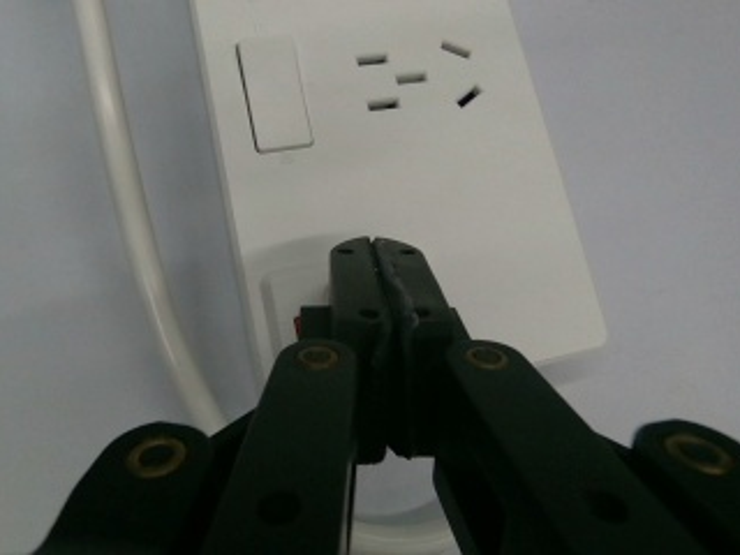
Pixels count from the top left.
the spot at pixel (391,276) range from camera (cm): 8.9
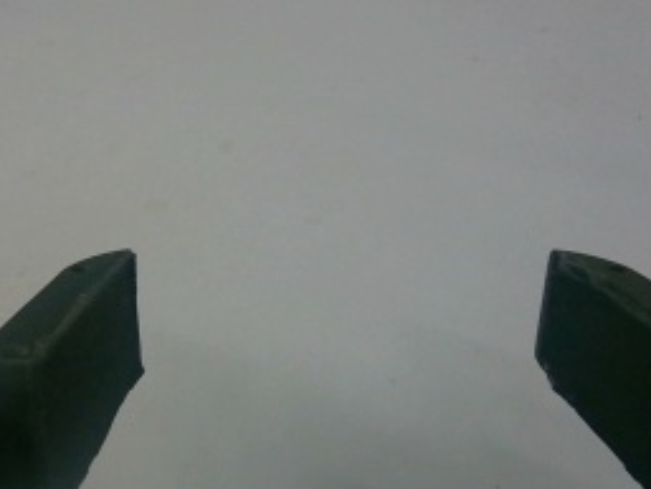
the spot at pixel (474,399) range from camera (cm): 14.6
